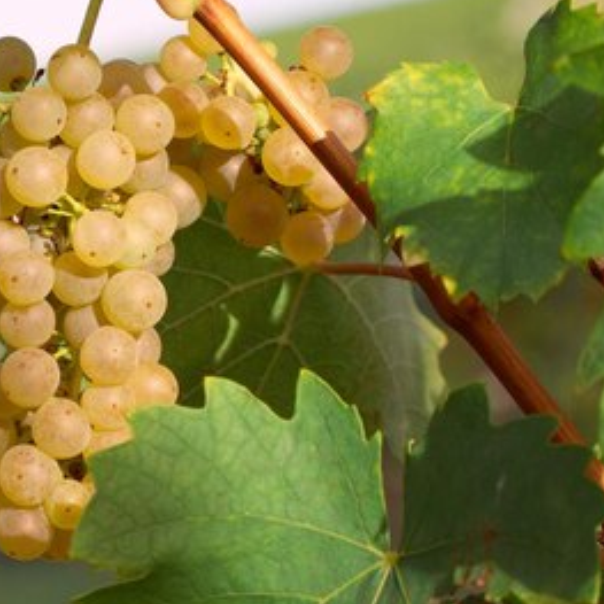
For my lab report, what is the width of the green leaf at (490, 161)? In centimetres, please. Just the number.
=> 7.5
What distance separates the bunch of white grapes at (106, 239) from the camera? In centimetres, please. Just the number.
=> 76.5
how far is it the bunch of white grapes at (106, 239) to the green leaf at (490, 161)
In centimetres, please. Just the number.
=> 10.1
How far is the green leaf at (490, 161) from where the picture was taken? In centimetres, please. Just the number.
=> 73.3
